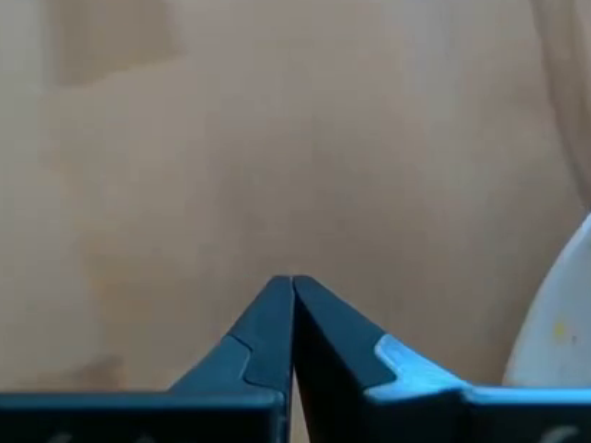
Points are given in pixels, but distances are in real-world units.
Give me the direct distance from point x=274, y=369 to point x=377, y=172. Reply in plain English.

The direct distance between point x=274, y=369 and point x=377, y=172 works out to 0.065 m.

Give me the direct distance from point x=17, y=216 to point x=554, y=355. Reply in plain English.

The direct distance between point x=17, y=216 and point x=554, y=355 works out to 0.135 m.

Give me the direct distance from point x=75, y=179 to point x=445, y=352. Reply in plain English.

The direct distance between point x=75, y=179 and point x=445, y=352 works out to 0.102 m.

